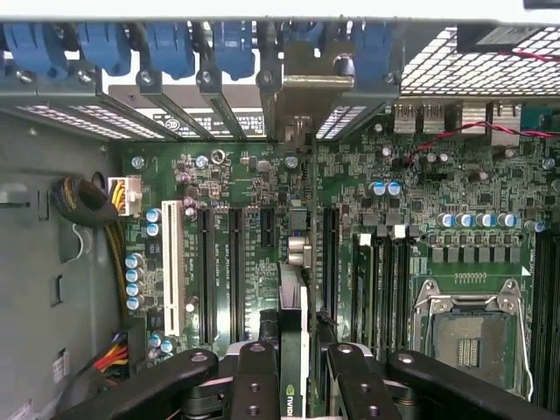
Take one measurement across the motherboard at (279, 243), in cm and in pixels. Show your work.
Real span ≈ 27.5 cm
Endpoints: (126, 230), (534, 267)
Span in pixels = √((534 - 126)² + (267 - 230)²) = 410 px
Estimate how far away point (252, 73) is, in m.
0.112
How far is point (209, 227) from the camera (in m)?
0.223
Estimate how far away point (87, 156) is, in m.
0.195
